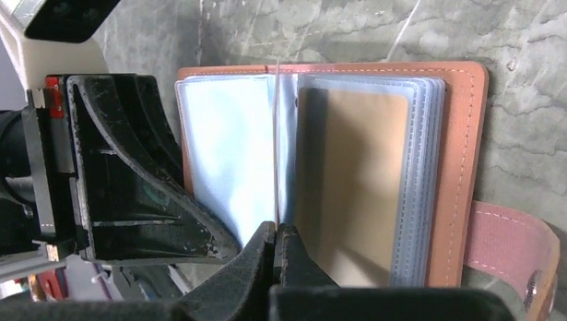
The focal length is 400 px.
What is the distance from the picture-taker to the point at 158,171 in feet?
0.701

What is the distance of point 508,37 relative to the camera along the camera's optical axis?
10.8 cm

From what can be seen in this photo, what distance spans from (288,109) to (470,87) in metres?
0.070

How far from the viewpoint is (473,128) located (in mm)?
115

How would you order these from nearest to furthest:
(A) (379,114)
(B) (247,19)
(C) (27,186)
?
1. (A) (379,114)
2. (B) (247,19)
3. (C) (27,186)

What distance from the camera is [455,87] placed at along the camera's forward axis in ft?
0.386

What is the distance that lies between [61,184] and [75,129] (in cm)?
3.3

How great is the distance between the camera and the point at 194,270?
0.301m

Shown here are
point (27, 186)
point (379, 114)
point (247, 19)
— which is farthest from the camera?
point (27, 186)

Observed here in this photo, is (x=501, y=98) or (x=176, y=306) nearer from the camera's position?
(x=176, y=306)

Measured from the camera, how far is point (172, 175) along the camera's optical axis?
0.234 metres

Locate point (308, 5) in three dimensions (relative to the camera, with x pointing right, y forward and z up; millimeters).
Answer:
(10, 168, 64)

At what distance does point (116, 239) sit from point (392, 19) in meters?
0.177

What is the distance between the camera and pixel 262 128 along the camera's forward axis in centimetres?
17.3

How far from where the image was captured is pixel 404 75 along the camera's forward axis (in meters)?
0.130

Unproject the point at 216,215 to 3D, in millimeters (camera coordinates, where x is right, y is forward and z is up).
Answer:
(-36, 216, -30)

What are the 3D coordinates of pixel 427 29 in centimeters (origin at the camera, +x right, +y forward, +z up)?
(4.5, 12.7, 4.1)

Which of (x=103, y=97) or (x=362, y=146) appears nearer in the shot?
(x=362, y=146)

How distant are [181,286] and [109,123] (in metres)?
0.171

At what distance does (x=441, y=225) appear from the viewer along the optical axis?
127 mm

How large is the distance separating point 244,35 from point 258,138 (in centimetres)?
6.2

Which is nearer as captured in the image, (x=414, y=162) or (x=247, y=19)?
(x=414, y=162)

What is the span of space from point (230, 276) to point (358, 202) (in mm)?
69
